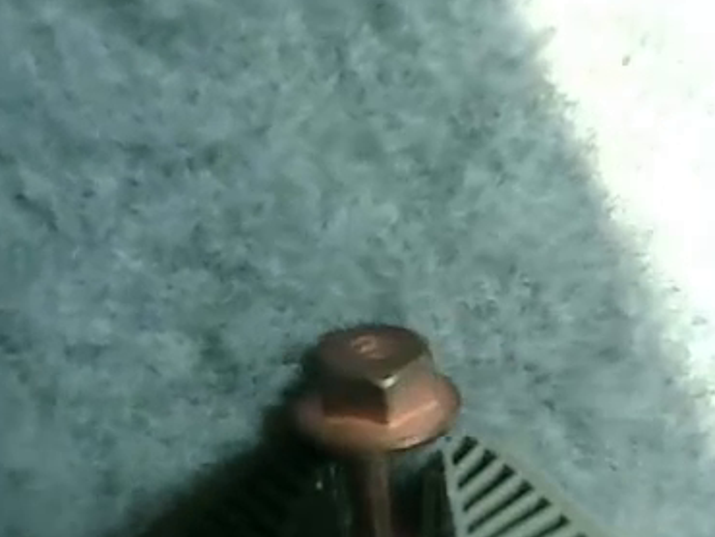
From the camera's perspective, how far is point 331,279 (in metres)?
0.10

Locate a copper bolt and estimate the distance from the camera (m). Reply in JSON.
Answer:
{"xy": [379, 526], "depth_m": 0.114}

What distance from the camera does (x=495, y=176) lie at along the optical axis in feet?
0.35

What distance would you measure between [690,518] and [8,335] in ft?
0.32

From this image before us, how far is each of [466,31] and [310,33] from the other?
0.02 metres

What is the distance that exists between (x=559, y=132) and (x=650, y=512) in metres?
0.06

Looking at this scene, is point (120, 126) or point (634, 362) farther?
point (634, 362)

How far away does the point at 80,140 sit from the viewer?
0.309 ft

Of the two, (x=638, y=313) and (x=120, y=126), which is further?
(x=638, y=313)

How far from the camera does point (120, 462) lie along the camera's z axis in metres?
0.10

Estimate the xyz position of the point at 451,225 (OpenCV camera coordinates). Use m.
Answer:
(0.011, -0.005, 0.106)

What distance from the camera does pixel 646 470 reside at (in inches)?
4.79

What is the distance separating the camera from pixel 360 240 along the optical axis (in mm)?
104

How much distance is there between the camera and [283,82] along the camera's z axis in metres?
0.10

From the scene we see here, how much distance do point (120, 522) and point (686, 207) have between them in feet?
0.27

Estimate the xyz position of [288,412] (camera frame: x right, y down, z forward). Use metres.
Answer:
(-0.009, 0.018, 0.108)

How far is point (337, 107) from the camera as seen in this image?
0.10 meters
